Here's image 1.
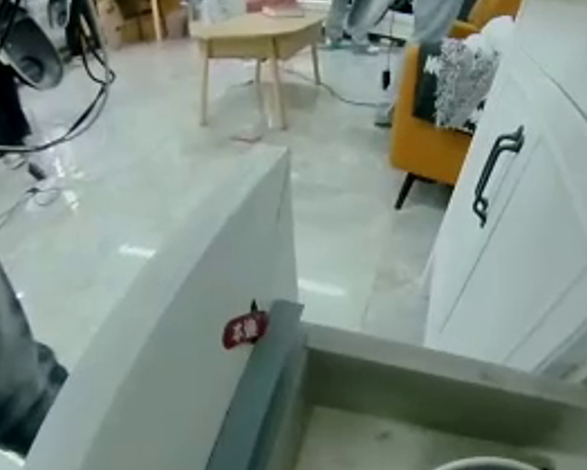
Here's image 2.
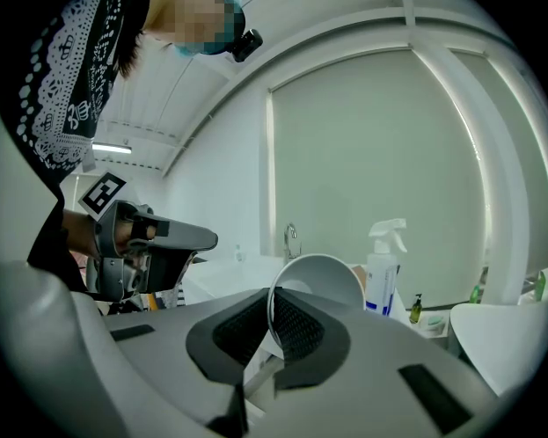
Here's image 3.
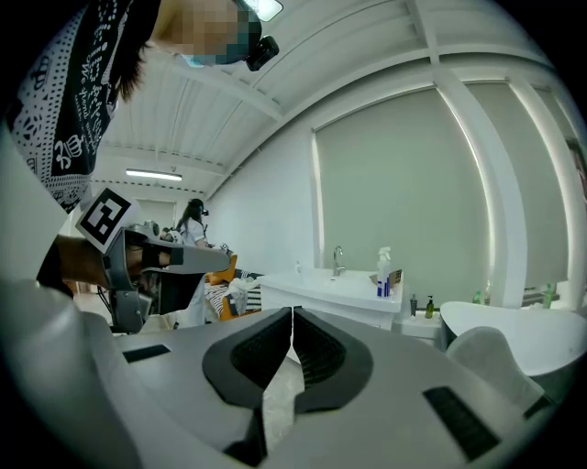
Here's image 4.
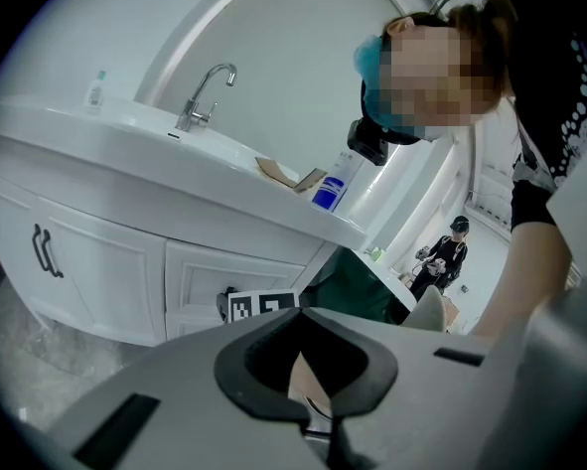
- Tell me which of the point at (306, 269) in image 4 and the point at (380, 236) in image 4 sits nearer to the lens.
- The closer one is the point at (306, 269) in image 4.
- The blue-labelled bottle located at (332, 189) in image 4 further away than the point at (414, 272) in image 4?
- no
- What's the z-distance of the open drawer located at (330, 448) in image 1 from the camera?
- 153 mm, roughly.
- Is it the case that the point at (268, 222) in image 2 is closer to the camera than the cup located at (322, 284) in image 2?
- no
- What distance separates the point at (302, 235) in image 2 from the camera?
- About 970 mm from the camera.
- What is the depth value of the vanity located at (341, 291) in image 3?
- Around 717 mm.
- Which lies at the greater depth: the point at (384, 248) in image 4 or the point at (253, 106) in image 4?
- The point at (384, 248) in image 4 is deeper.
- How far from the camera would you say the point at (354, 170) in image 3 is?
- Roughly 1291 mm from the viewpoint.
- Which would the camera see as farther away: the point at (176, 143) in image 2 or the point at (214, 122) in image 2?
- The point at (176, 143) in image 2, it's more distant.
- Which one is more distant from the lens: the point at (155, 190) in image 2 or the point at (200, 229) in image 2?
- It's the point at (155, 190) in image 2.
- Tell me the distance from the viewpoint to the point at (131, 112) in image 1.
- About 2345 mm.
